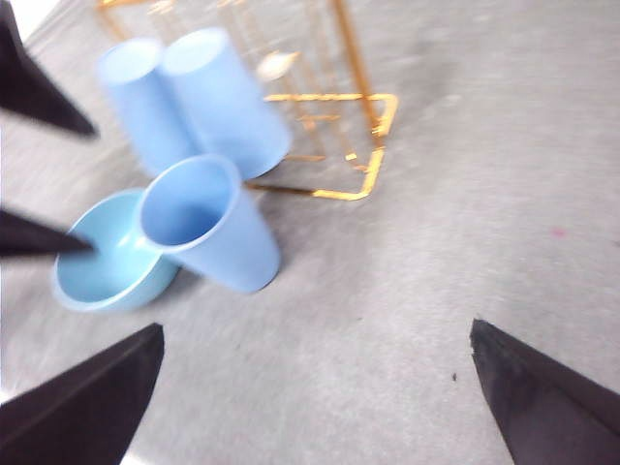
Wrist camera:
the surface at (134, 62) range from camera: 36.4 centimeters
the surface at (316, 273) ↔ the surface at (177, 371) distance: 14.3 centimeters
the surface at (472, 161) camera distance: 38.1 centimeters
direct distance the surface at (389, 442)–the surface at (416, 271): 12.5 centimeters
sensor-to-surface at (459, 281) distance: 33.1 centimeters
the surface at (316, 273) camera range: 37.5 centimeters
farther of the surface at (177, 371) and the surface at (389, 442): The surface at (177, 371)
